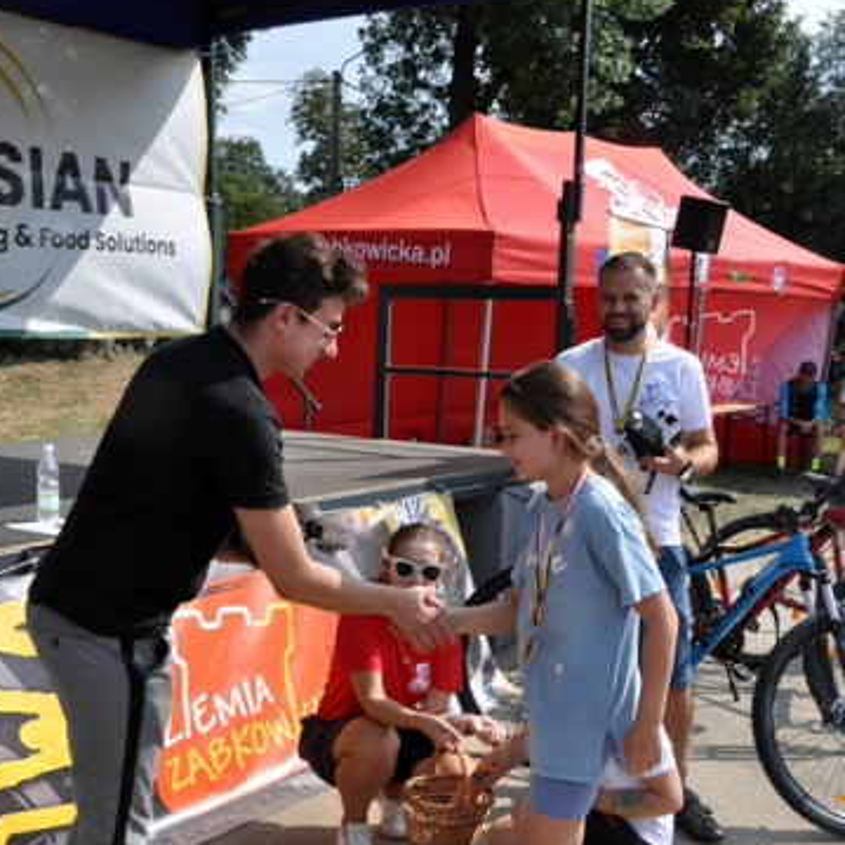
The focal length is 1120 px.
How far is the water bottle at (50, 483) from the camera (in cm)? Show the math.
Endpoints: (47, 443), (49, 521)
Real span: about 27.2 cm
Apparent span = sqrt((49 - 47)^2 + (521 - 443)^2) = 78 px
Distance = focal length * real span / apparent span = 1120 * 27.2 / 78 = 390.6 cm
